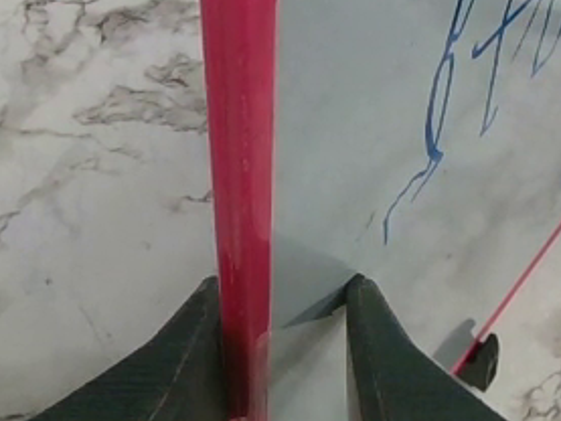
- The point at <357, 258> is how far from the camera?
- 143 millimetres
- Which is nearest the camera out of the point at <406, 164> and the point at <549, 409>?
- the point at <406, 164>
- The point at <298, 249> is how far from the camera?
- 120 millimetres
- Is the point at <424, 43> at less than 250 millimetres from the camera?
- yes
- whats closer to the camera the point at <17, 310> or the point at <551, 379>
- the point at <17, 310>
